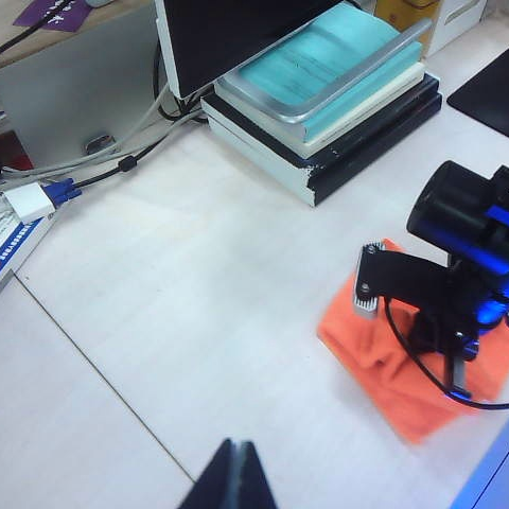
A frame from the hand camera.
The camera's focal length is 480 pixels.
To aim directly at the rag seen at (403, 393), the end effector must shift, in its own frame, down.
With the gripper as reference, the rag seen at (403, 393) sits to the right.
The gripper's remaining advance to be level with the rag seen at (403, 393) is 29.0 centimetres.
